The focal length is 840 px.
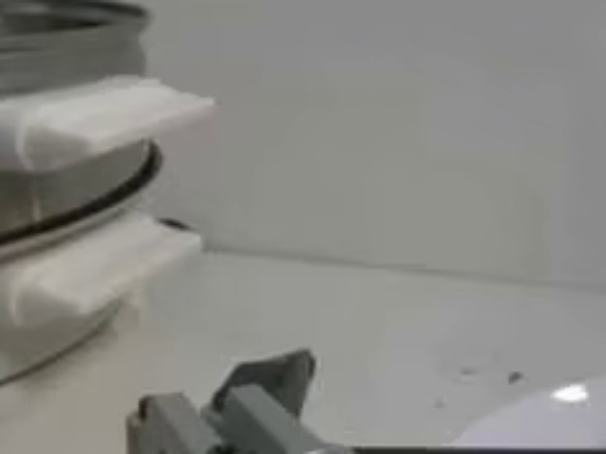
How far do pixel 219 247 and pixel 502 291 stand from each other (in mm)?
240

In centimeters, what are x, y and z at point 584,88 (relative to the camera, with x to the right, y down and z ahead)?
(20.5, -10.1, 58.6)

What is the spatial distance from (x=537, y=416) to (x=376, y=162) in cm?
26.7

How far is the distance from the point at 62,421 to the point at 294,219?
359 mm

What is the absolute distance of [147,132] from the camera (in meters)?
0.322

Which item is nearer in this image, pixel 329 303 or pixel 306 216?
pixel 329 303

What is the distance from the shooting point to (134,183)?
0.379 m

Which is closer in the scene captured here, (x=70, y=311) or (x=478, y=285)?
(x=70, y=311)

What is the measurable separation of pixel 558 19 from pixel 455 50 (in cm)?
7.9

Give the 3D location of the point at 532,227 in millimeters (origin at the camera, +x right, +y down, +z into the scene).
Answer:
(177, 0, 631)

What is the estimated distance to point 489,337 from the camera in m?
0.568

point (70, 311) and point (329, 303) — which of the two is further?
point (329, 303)

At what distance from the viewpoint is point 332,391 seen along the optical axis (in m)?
0.504

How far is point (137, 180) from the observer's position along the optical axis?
38.2 cm

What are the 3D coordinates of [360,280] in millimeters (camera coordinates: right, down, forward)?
(47, 41, 662)

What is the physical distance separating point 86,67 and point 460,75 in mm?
342

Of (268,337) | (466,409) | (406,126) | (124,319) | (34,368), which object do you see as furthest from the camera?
(406,126)

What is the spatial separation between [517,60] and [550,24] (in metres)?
0.036

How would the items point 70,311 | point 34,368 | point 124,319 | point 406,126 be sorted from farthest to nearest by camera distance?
point 406,126, point 124,319, point 34,368, point 70,311

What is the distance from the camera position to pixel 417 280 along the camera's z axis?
0.661 metres

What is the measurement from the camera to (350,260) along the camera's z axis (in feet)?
2.266

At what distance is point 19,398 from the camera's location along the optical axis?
1.099ft

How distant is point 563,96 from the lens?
59.3 centimetres
